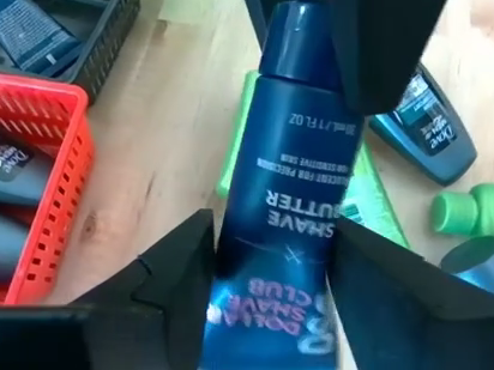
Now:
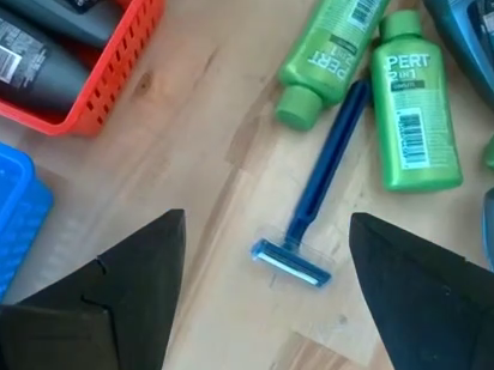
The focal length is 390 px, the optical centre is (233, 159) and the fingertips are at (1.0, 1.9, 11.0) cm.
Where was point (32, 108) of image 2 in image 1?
out of view
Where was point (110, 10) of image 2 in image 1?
[40, 166]
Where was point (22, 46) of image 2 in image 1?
out of view
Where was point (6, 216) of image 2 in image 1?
out of view
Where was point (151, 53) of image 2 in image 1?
[91, 194]
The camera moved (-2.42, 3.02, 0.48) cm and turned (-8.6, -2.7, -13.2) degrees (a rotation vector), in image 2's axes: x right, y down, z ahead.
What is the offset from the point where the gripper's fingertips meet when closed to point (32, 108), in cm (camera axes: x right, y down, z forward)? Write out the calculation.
In image 1: out of view, so can't triangulate
Estimated depth ~ 20.6 cm
Right of the camera = (x - centre x) * depth / focal length = (32 - 233) * 20.6 / 390 = -10.6 cm
Down from the camera = (y - centre y) * depth / focal length = (108 - 159) * 20.6 / 390 = -2.7 cm
From the fingertips = (right, down, depth) - fingertips = (-10.6, -2.7, 20.6) - (1.0, 1.9, 11.0) = (-11.6, -4.6, 9.6) cm
Between the fingers? no
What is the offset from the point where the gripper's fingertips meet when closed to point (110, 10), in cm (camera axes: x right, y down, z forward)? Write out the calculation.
In image 1: (40, 166)
Lens distortion: small
Corrected for the turn = (40, 166) rotated by (8.6, 2.7, 13.2) degrees = (69, 66)
Shift in y = 66 - 10 = 56 px
Pixels from centre = 66 - 159 = -93 px
Depth = (focal length * move down - pixels from centre * move ahead) / shift = (390 * 3.02 - (-93) * 0.48) / 56 = (1177.8 - (-44.64)) / 56 = 1222.44 / 56 = 21.8 cm
Right of the camera = (x - centre x) * depth / focal length = (110 - 233) * 21.8 / 390 = -6.9 cm
Down from the camera = (y - centre y) * depth / focal length = (10 - 159) * 21.8 / 390 = -8.3 cm
From the fingertips = (right, down, depth) - fingertips = (-6.9, -8.3, 21.8) - (1.0, 1.9, 11.0) = (-7.9, -10.2, 10.8) cm
Between the fingers? no
